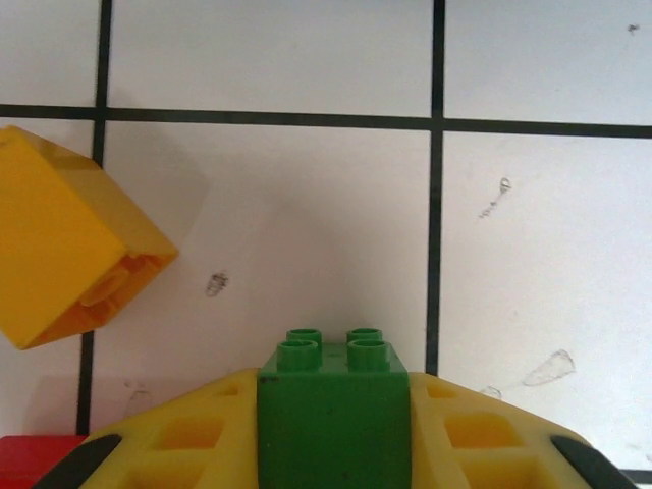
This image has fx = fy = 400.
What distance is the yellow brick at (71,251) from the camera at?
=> approx. 3.4 inches
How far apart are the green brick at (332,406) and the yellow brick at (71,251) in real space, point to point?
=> approx. 2.5 inches
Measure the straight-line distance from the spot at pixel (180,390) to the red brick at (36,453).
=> approx. 1.6 inches
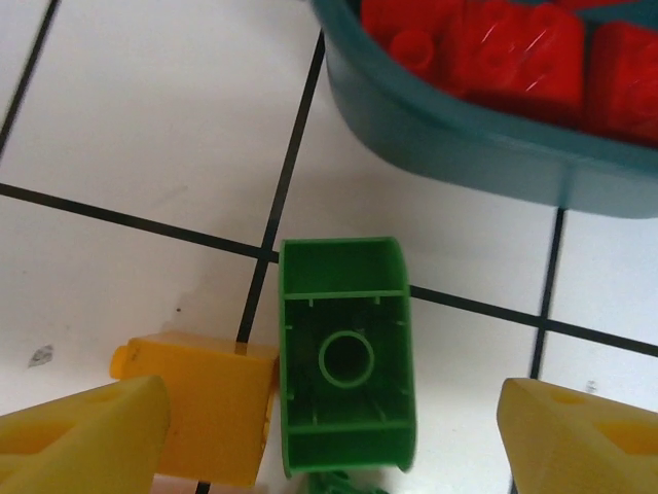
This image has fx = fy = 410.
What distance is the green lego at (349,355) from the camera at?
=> approx. 4.1 inches
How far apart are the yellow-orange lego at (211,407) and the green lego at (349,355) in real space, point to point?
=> approx. 1.5 inches
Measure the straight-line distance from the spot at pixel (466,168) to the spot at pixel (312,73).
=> approx. 2.8 inches
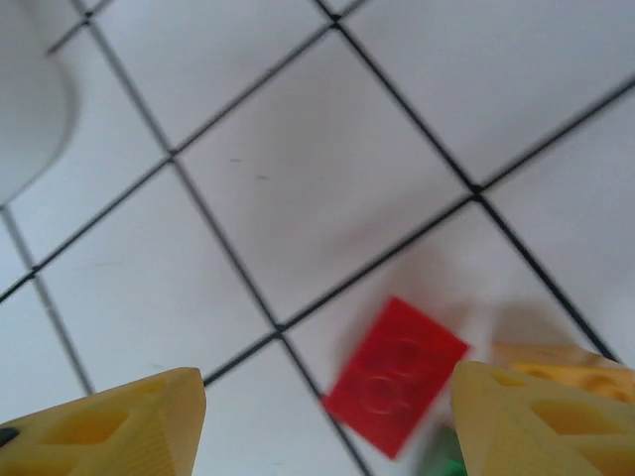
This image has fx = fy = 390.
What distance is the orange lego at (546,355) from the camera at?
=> approx. 5.0 inches
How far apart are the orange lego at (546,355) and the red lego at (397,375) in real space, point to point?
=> approx. 1.9 inches
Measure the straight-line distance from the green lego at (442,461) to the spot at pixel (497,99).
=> approx. 5.4 inches
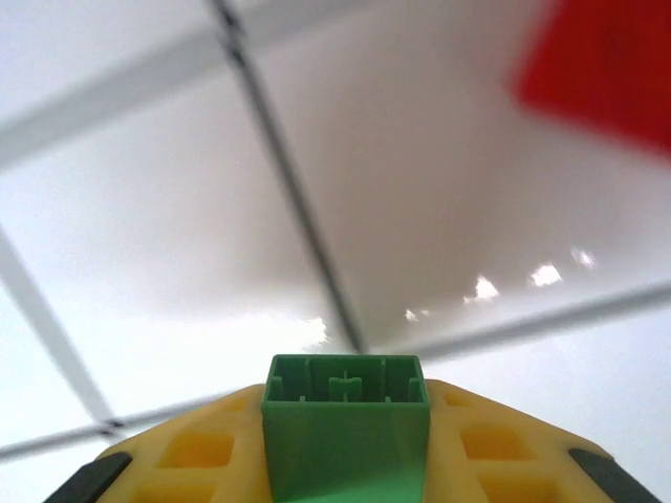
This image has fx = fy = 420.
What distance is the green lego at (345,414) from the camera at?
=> approx. 2.9 inches
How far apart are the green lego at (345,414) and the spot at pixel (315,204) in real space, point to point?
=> approx. 2.3 inches
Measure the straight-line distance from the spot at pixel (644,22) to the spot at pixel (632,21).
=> approx. 0.1 inches
